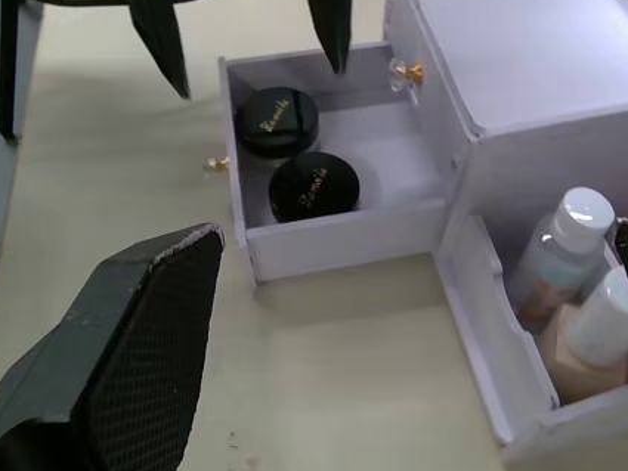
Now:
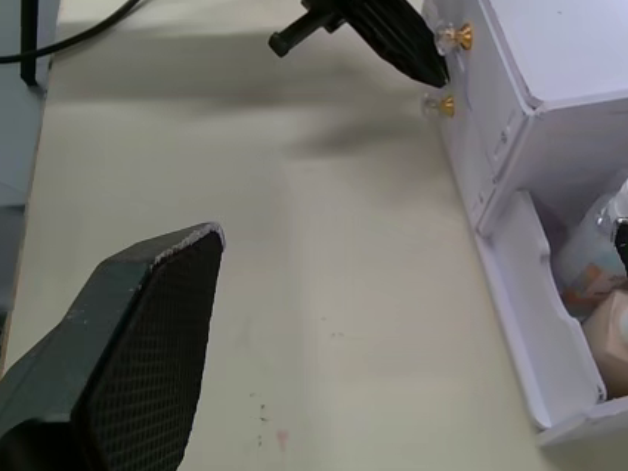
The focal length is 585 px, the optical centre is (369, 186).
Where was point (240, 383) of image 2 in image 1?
[210, 412]
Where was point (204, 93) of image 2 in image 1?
[174, 136]
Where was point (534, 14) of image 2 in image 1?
[476, 50]
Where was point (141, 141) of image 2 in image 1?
[113, 183]
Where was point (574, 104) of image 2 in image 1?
[512, 130]
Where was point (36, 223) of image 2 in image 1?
[9, 265]
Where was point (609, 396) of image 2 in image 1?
[561, 403]
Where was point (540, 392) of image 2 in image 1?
[500, 407]
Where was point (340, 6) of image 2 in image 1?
moved
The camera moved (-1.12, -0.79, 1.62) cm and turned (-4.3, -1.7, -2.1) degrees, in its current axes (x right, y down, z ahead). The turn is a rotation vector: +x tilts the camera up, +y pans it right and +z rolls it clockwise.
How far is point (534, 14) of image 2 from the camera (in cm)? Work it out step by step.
Match in image 1: (476, 50)
Lens distortion: small
Corrected for the turn = (476, 50) rotated by (4.3, 1.7, 2.1) degrees = (502, 6)
Parallax in x = 502 - 534 = -32 px
Pixels from centre = 502 - 369 = 133 px
Depth = (focal length * move right - pixels from centre * move ahead) / parallax = (585 * (-1.12) - 133 * 1.62) / (-32) = (-655.2 - 215.46) / (-32) = -870.66 / (-32) = 27.2 cm
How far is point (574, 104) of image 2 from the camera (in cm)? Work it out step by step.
Match in image 1: (512, 130)
Lens distortion: small
Corrected for the turn = (512, 130) rotated by (4.3, 1.7, 2.1) degrees = (535, 90)
Parallax in x = 535 - 574 = -39 px
Pixels from centre = 535 - 369 = 166 px
Depth = (focal length * move right - pixels from centre * move ahead) / parallax = (585 * (-1.12) - 166 * 1.62) / (-39) = (-655.2 - 268.92) / (-39) = -924.12 / (-39) = 23.7 cm
